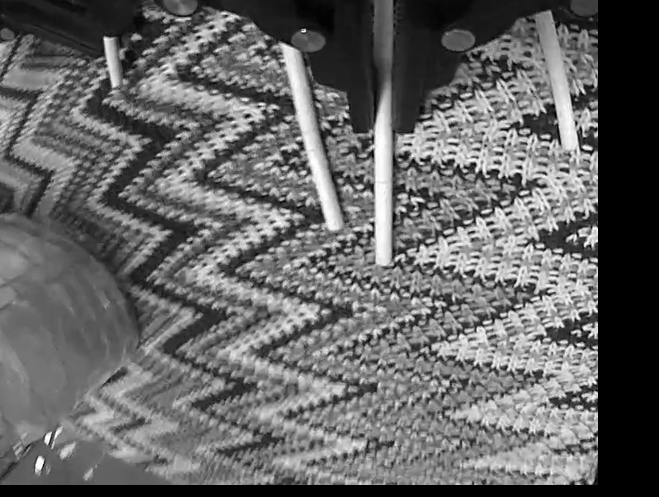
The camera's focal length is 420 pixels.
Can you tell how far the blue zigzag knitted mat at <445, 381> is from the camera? Roughly 15.2 cm
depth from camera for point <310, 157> Roughly 13.3 cm
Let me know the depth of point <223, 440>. Roughly 22.0 cm
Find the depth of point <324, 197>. Roughly 13.7 cm
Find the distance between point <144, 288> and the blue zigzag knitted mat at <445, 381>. Roughly 14.2 cm
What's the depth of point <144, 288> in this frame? Roughly 19.2 cm
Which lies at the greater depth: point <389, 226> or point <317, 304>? Point <317, 304>
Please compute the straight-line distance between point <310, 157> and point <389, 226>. Roughly 3.4 cm
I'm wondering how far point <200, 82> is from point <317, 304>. Roughly 9.4 cm
